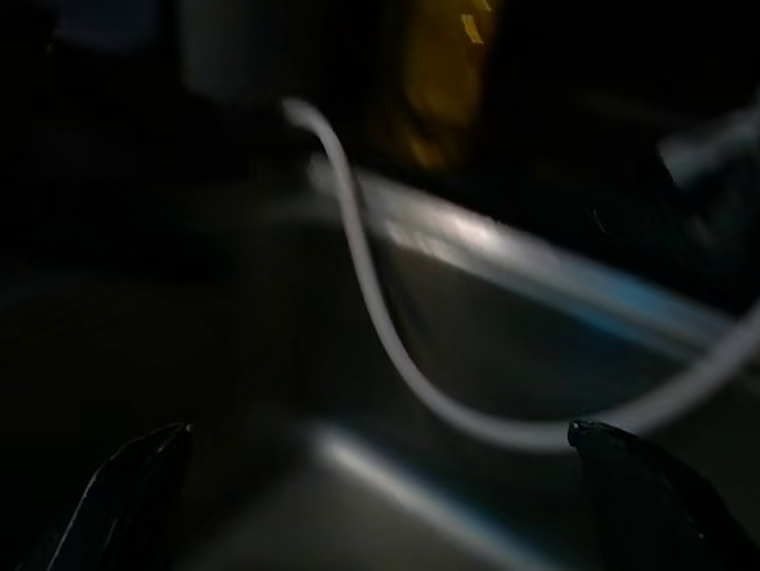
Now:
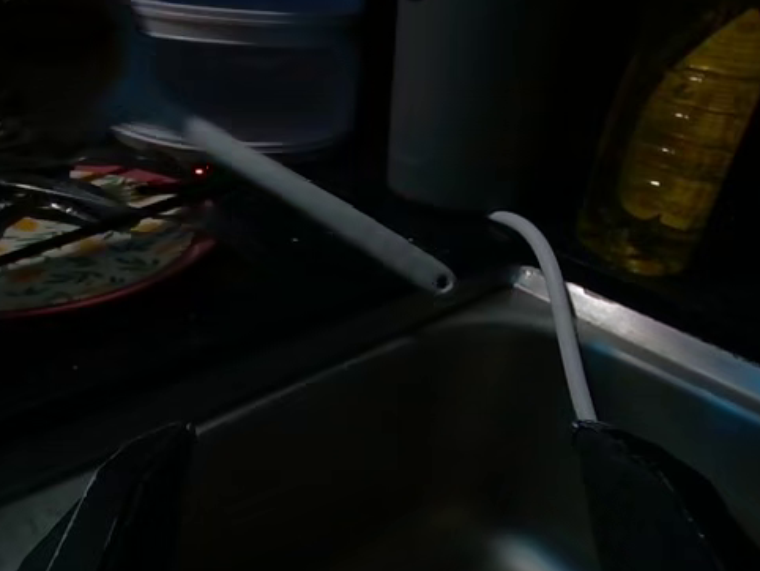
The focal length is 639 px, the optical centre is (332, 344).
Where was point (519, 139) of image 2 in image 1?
[308, 31]
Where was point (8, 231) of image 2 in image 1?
out of view
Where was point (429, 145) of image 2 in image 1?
[219, 36]
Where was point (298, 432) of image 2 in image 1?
[73, 314]
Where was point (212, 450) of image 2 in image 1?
out of view
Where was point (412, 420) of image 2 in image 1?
[208, 310]
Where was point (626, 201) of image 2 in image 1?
[409, 93]
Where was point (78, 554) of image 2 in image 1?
on the gripper
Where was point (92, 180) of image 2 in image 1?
out of view
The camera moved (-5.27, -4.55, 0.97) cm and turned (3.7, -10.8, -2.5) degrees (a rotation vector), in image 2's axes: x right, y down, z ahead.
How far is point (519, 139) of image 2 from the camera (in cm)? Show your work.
In image 1: (308, 31)
Lens distortion: small
Without the rotation = (308, 31) rotated by (-3.7, 10.8, 2.5) degrees = (441, 79)
Parallax in x = 441 - 519 = -78 px
Pixels from centre = 441 - 332 = 109 px
Depth = (focal length · move right - pixels from centre · move ahead) / parallax = (639 · (-5.27) - 109 · 0.97) / (-78) = (-3367.53 - 105.73) / (-78) = -3473.26 / (-78) = 44.5 cm
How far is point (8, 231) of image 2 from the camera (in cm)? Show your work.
In image 1: out of view, so can't triangulate
Estimated depth ≈ 36.3 cm
